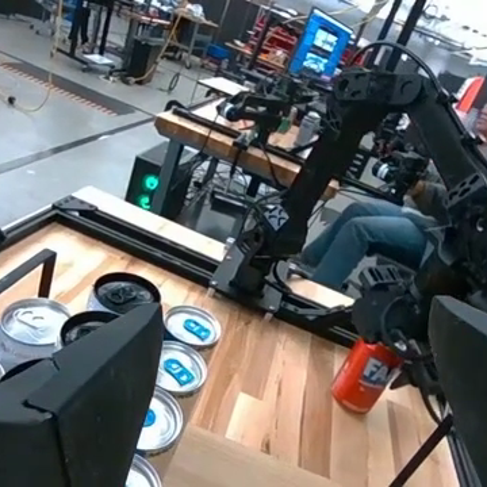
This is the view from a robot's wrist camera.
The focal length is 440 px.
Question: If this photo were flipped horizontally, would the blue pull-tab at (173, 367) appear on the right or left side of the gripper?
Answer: Right.

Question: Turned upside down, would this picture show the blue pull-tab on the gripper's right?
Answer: Yes.

